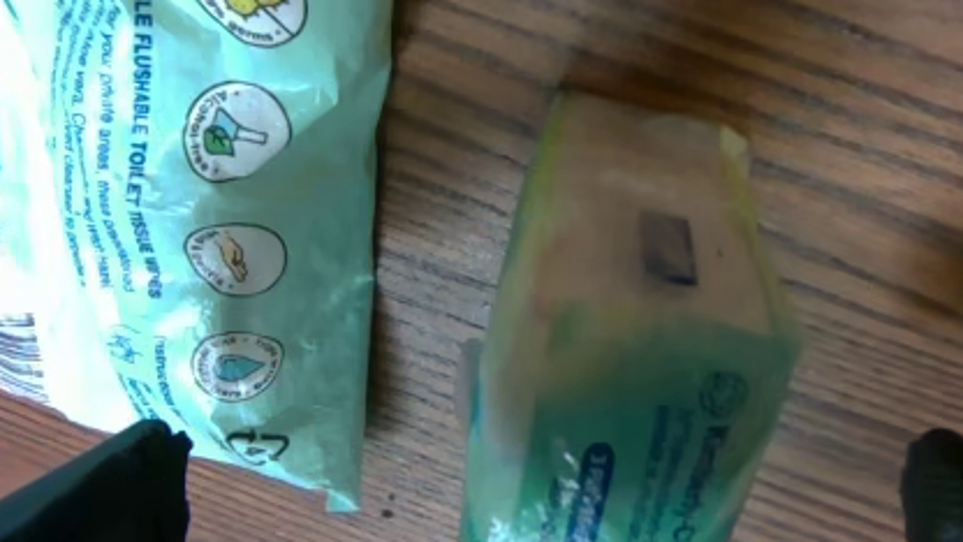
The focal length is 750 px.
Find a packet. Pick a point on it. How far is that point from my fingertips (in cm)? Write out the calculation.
Where the fingertips would meet: pixel (563, 464), depth: about 9.5 cm
Packet: pixel (642, 343), depth: about 6.0 cm
Forward = object depth - fingertip depth = 6.0 - 9.5 = -3.5 cm
Right of the fingertips: about 0.6 cm
Down from the fingertips: about -2.2 cm
Distance = sqrt(forward^2 + right^2 + down^2) = sqrt((-3.5)^2 + 0.6^2 + (-2.2)^2) = 4.2 cm
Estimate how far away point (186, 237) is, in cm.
9.6
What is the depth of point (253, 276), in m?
0.100
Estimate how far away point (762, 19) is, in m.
0.095
